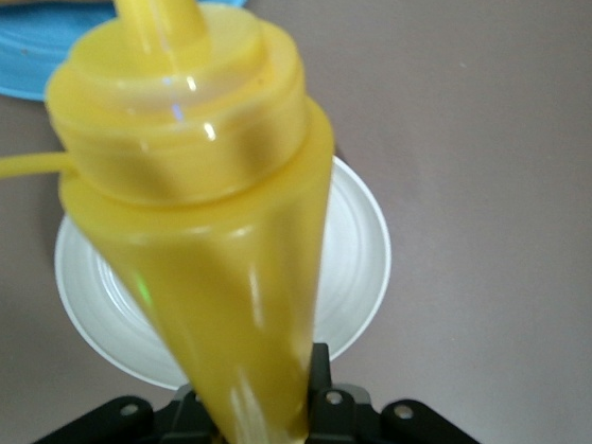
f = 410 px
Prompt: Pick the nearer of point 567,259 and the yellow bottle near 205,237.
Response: The yellow bottle near 205,237 is in front.

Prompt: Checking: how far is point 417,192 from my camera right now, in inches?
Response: I'd estimate 10.7 in.

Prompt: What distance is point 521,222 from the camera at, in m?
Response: Point 521,222 sits about 0.296 m away.

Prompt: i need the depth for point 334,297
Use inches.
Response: I'd say 11.4 in.

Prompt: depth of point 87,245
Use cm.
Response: That's 24.7 cm.

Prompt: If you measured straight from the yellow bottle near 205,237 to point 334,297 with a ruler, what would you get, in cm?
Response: Straight line: 19.5 cm.

